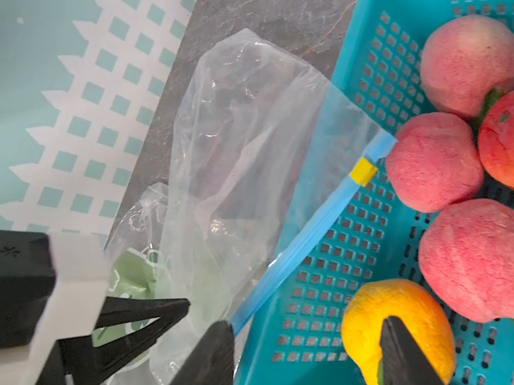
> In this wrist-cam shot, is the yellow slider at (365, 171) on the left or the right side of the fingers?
right
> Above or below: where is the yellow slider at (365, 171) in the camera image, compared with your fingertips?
above
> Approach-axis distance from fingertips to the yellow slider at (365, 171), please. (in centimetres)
12.1cm
